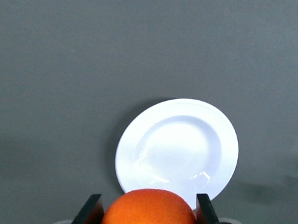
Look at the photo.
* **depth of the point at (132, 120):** 39.9 cm
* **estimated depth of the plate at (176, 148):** 44.9 cm
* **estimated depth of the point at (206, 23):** 40.7 cm
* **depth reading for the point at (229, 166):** 45.0 cm
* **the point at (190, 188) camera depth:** 46.4 cm
